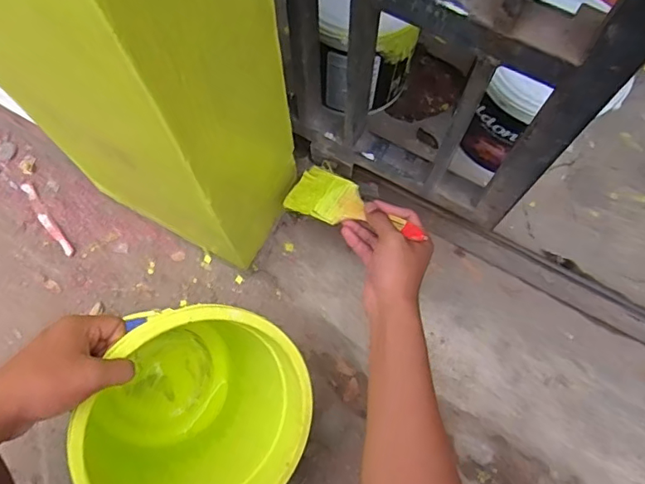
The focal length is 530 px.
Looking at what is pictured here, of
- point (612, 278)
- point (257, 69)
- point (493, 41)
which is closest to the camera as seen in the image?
point (493, 41)

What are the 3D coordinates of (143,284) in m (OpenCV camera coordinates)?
(-0.255, 0.061, 0.762)

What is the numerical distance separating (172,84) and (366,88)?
27.7 centimetres

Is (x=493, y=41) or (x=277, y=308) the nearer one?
(x=493, y=41)

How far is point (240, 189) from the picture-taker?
1.829 feet

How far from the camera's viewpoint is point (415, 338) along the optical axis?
1.625 feet

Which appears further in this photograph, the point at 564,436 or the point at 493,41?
the point at 564,436

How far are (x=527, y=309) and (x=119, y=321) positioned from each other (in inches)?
20.22

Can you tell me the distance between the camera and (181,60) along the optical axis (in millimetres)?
355

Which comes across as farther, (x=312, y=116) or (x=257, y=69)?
(x=312, y=116)

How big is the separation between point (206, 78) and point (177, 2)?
74mm

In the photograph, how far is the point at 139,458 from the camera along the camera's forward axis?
1.980 feet

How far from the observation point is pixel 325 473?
0.678 m

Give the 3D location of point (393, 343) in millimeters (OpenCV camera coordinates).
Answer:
(66, 95, 499)

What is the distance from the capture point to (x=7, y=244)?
2.564ft

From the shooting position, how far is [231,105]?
0.444 m

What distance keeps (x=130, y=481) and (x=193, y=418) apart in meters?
0.119

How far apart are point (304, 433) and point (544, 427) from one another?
1.076ft

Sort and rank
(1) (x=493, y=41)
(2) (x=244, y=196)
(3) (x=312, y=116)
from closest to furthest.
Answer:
(1) (x=493, y=41) → (2) (x=244, y=196) → (3) (x=312, y=116)

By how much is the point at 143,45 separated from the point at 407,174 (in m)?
0.406

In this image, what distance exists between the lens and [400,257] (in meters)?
0.535

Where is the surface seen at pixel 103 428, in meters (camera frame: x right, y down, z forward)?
(-0.252, 0.215, 0.612)

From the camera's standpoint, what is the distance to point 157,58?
0.328 meters
